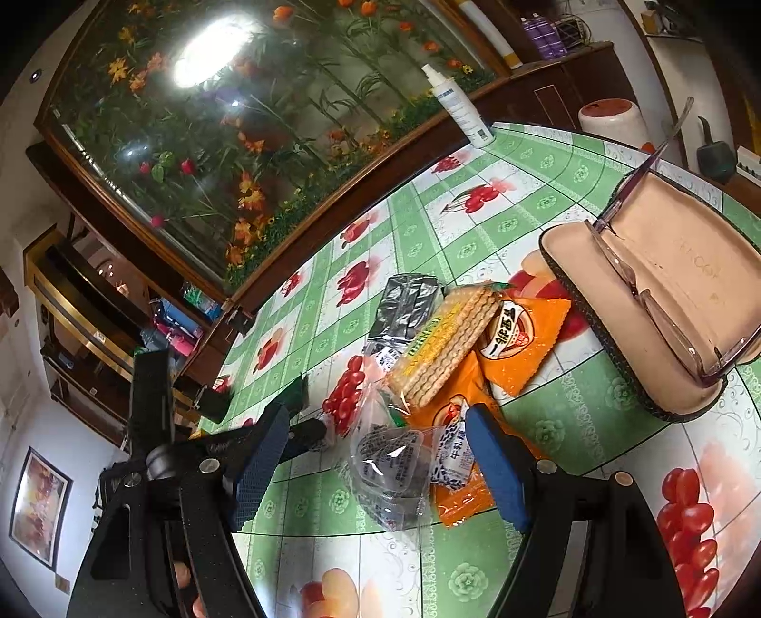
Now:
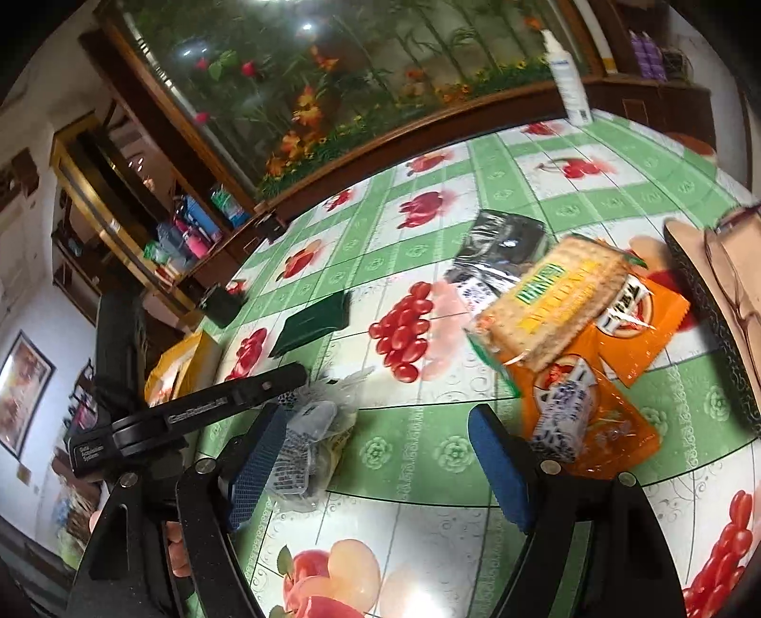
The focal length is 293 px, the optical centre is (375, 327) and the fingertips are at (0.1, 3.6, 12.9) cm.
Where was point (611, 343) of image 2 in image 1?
[496, 369]
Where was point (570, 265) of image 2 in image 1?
[444, 314]
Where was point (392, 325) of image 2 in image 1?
[337, 399]
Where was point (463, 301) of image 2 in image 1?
[380, 368]
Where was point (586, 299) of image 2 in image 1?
[449, 337]
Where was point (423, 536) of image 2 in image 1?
[379, 556]
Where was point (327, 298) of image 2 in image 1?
[291, 383]
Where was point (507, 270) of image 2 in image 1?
[407, 334]
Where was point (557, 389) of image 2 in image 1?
[445, 430]
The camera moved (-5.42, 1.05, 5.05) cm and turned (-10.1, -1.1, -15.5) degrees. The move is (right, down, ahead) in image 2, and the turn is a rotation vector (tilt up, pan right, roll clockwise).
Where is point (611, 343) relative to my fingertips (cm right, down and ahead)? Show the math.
Match in image 1: (496, 369)
Lens distortion: too large to triangulate
Depth ≈ 11.7 cm
Right of the camera ≈ 12.4 cm
Down from the camera ≈ 0.8 cm
Offset = (right, down, depth) − fingertips = (12.4, 0.8, 11.7) − (0.1, 3.6, 12.9) = (12.3, -2.8, -1.2) cm
Between the fingers? no
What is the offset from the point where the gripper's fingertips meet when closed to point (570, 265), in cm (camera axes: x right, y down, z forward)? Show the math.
Match in image 1: (444, 314)
Lens distortion: too large to triangulate
Depth ≈ 13.4 cm
Right of the camera ≈ 10.8 cm
Down from the camera ≈ -3.4 cm
Offset = (right, down, depth) − fingertips = (10.8, -3.4, 13.4) − (0.1, 3.6, 12.9) = (10.7, -7.0, 0.5) cm
Between the fingers? no
